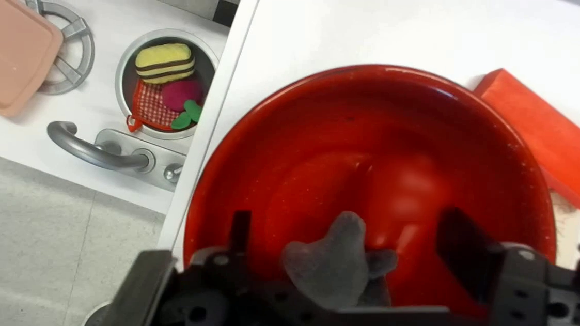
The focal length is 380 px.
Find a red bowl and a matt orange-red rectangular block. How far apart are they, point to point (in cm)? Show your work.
Red bowl: pixel (373, 141), depth ~ 19.2 cm
Matt orange-red rectangular block: pixel (573, 158), depth ~ 20.4 cm
Gap in the image plane ~ 11.0 cm
Depth gap = 20.4 - 19.2 = 1.2 cm
Total distance = sqrt(gap in the image plane**2 + depth gap**2) = sqrt(11.0**2 + 1.2**2) = 11.1 cm
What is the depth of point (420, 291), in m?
0.198
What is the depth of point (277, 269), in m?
0.192
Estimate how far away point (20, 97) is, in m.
0.555
